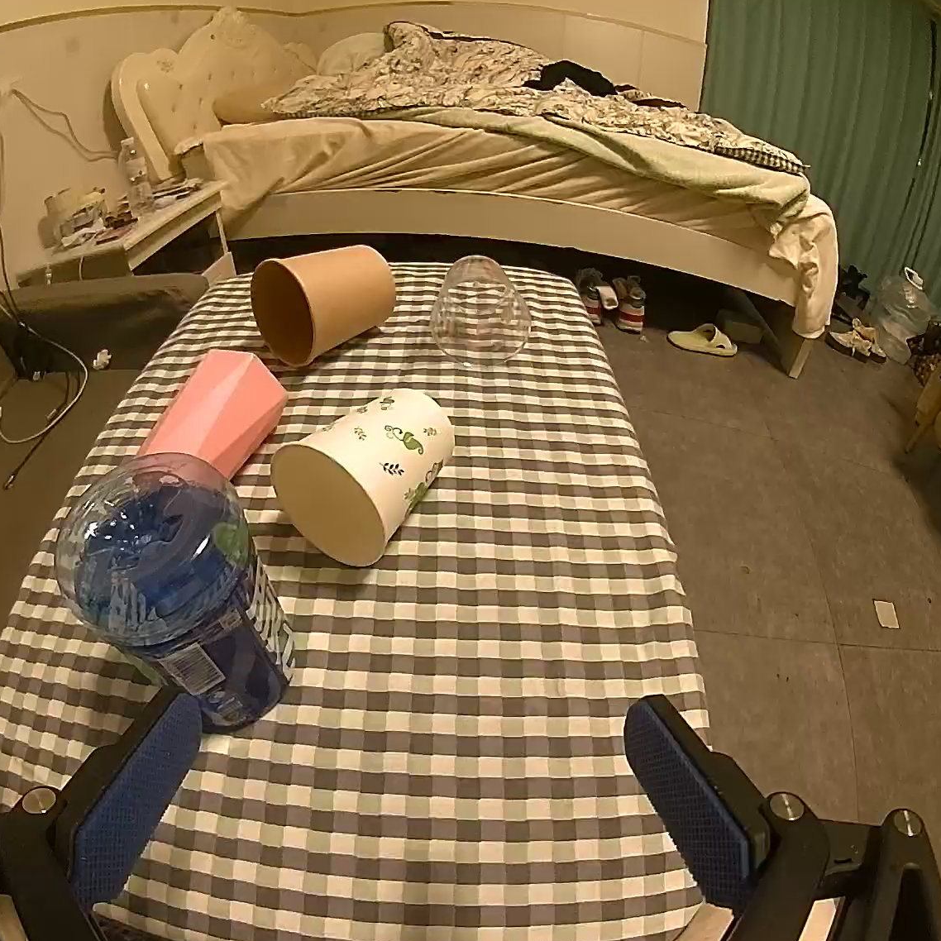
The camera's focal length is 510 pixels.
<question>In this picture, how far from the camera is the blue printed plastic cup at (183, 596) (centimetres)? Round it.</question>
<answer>14</answer>
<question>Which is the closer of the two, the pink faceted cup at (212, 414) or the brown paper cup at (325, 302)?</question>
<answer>pink faceted cup</answer>
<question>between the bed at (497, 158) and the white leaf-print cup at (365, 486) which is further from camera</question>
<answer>bed</answer>
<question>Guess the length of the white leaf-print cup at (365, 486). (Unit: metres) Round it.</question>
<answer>0.10</answer>
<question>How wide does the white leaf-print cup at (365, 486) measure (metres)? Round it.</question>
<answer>0.06</answer>
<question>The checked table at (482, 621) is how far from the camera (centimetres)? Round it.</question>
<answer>24</answer>
